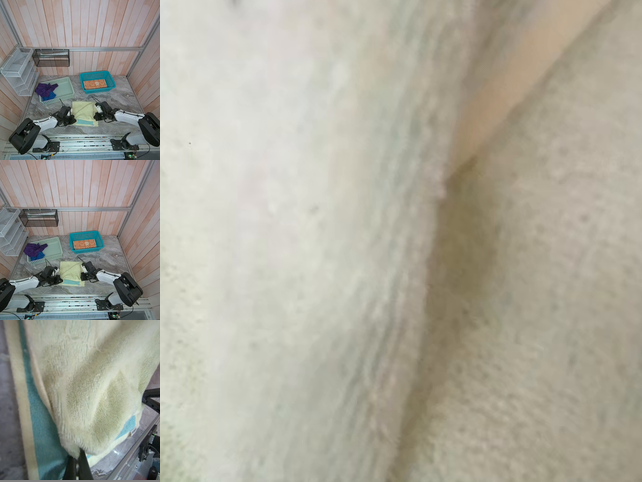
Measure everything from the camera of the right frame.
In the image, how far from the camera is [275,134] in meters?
0.08

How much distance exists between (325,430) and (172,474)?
0.095 feet

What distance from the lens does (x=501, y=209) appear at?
3.21 inches

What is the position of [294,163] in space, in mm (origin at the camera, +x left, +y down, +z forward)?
(14, -8, 76)

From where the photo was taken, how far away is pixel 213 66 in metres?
0.08

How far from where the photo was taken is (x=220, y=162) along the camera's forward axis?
0.265ft

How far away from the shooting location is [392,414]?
0.08 metres

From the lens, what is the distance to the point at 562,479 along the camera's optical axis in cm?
8.2

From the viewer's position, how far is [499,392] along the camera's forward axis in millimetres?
84

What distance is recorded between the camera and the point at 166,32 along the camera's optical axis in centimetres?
8.2

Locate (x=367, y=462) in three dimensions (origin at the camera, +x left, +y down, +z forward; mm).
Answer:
(5, 29, 84)

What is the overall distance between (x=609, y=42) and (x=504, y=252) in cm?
2.5

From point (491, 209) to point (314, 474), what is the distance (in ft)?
0.13

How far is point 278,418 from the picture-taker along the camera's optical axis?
8.3cm

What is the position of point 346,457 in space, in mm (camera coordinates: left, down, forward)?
(8, 28, 83)
